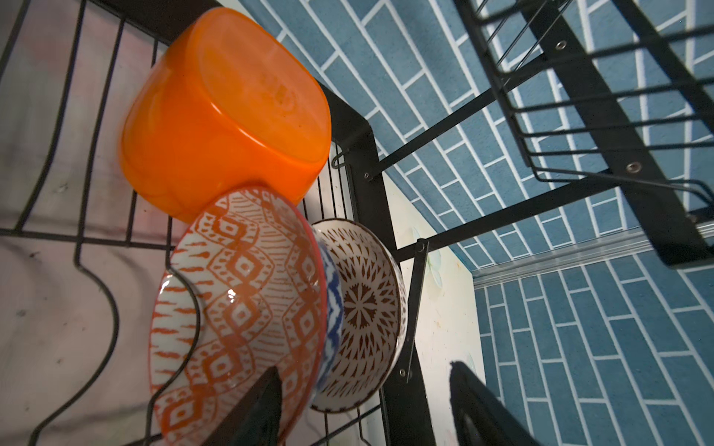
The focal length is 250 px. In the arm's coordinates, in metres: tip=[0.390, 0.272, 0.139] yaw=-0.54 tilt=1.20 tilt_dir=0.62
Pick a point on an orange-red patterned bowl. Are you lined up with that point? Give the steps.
Orange-red patterned bowl: pixel (239, 301)
Going straight down, the gripper lands at: (228, 387)
Offset right in the image ~ -0.020 m (as if seen from straight overhead; perspective puts the point's pixel right of the landing spot)
Offset up in the image ~ 0.041 m
Image right, in the arm's axes = (cos(yaw), sin(yaw)) = (cos(-0.54), sin(-0.54)) = (0.858, -0.514)
Image up, in the arm's axes = (-sin(yaw), cos(yaw)) = (0.514, 0.858)
Move = offset right * image right + offset up * image up = -0.020 * (0.858, -0.514) + 0.041 * (0.514, 0.858) = (0.004, 0.045) m
New position = tip + move = (0.390, 0.272) + (0.004, 0.045) = (0.394, 0.317) m
Length of the move = sqrt(0.004**2 + 0.045**2) = 0.045 m
Lined up (within 0.02 m)? 0.045 >= 0.02, so no
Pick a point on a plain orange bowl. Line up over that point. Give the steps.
Plain orange bowl: pixel (224, 115)
Going straight down, the gripper lands at: (228, 387)
Offset right in the image ~ -0.068 m
Offset up in the image ~ 0.096 m
Image right, in the arm's axes = (cos(yaw), sin(yaw)) = (cos(-0.54), sin(-0.54)) = (0.858, -0.514)
Image up, in the arm's axes = (-sin(yaw), cos(yaw)) = (0.514, 0.858)
Move = offset right * image right + offset up * image up = -0.068 * (0.858, -0.514) + 0.096 * (0.514, 0.858) = (-0.009, 0.117) m
New position = tip + move = (0.390, 0.272) + (-0.009, 0.117) = (0.381, 0.389) m
Length of the move = sqrt((-0.009)**2 + 0.117**2) = 0.117 m
Already lined up (within 0.02 m)? 0.117 >= 0.02, so no
